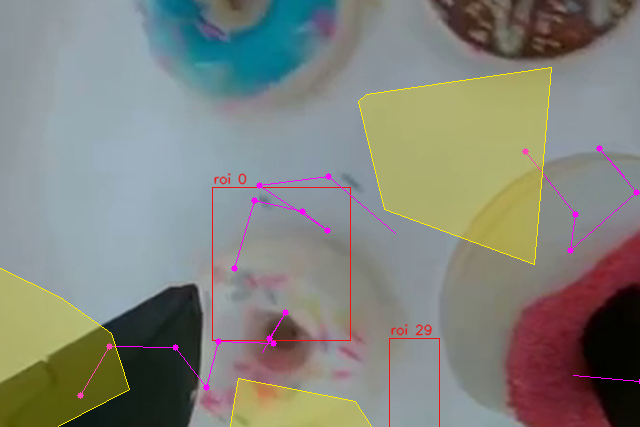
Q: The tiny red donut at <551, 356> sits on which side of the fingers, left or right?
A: right
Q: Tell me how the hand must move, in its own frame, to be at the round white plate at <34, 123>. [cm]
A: left: 8.3 / up: 1.7 / forward: 5.3
